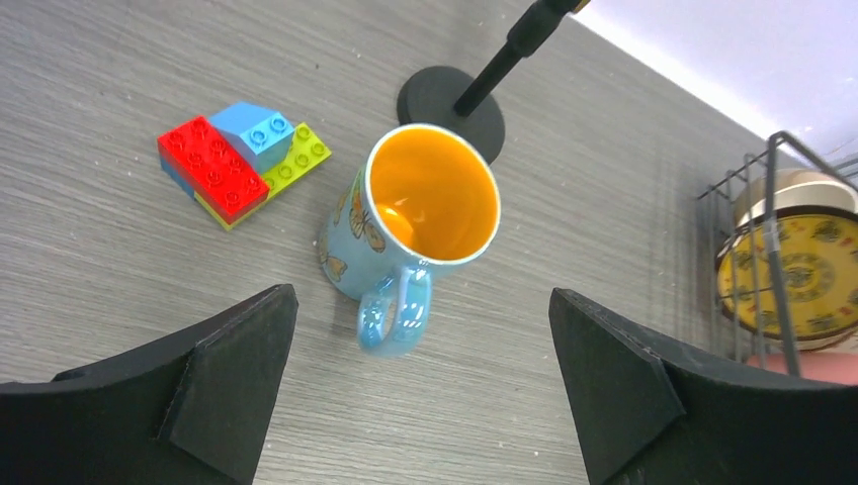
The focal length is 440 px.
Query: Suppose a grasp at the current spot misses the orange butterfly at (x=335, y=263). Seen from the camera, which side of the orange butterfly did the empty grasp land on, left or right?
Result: right
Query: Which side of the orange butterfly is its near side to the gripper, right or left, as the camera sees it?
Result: right
